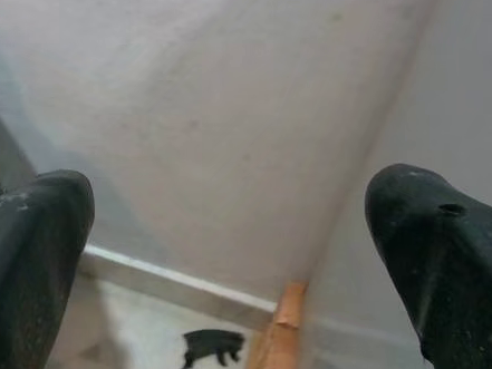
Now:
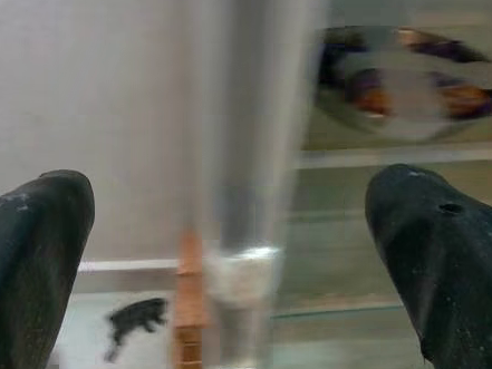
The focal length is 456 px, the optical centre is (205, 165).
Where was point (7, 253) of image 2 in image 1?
on the gripper
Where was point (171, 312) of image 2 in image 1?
[246, 351]
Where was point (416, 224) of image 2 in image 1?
on the gripper
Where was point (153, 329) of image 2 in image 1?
[226, 363]
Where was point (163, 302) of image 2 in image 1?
[243, 339]
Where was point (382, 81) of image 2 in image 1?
out of view
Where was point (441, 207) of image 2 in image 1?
on the gripper
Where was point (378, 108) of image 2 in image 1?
out of view
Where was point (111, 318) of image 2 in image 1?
[186, 336]
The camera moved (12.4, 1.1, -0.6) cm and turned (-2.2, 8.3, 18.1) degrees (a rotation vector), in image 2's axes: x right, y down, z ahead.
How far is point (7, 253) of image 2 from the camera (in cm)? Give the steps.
Match in image 1: it moves with the camera, so can't triangulate
Depth: about 6.4 cm
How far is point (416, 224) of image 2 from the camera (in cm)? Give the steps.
Match in image 1: it moves with the camera, so can't triangulate
Depth: about 8.0 cm
